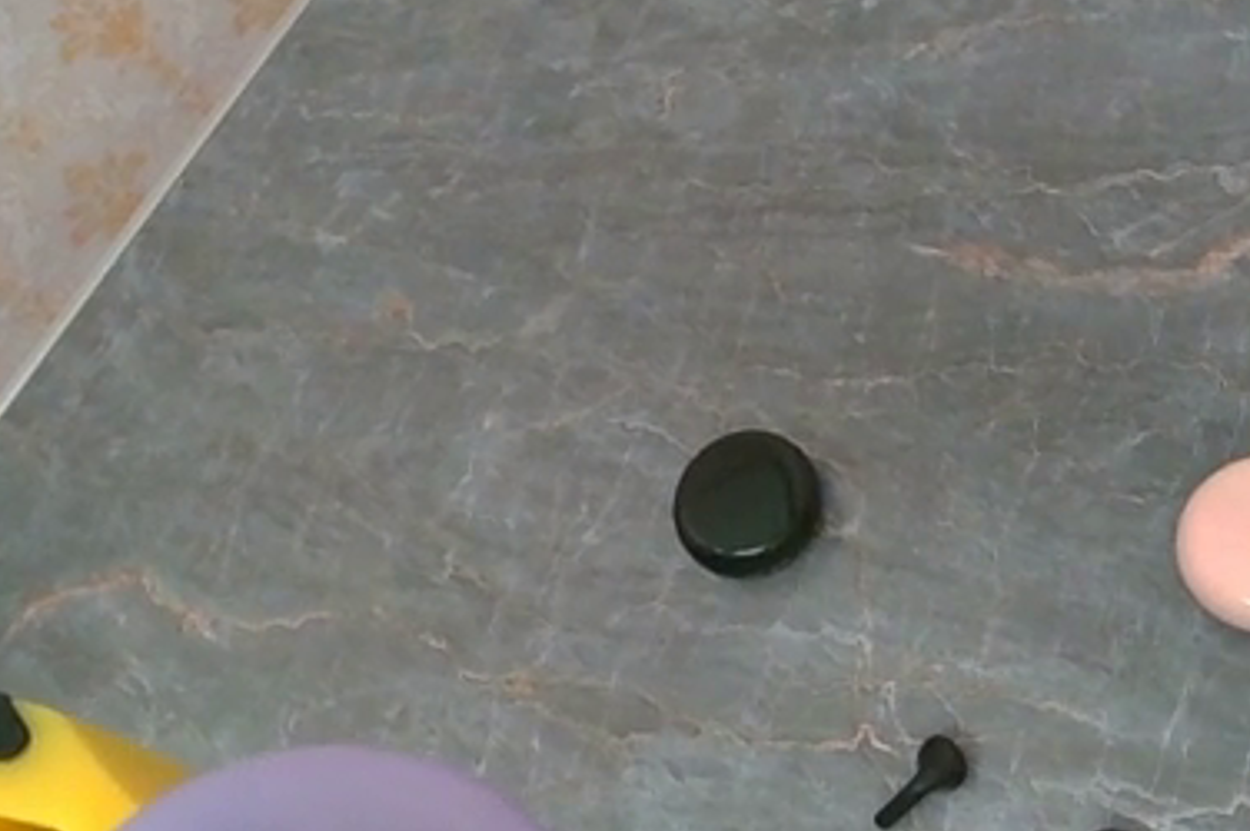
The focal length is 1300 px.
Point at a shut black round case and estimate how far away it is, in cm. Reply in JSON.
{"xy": [743, 503], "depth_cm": 41.4}
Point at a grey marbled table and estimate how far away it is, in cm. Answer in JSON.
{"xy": [1221, 68], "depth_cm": 41.9}
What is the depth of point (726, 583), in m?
0.428
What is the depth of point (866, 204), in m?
0.456
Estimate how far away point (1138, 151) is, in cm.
42.0
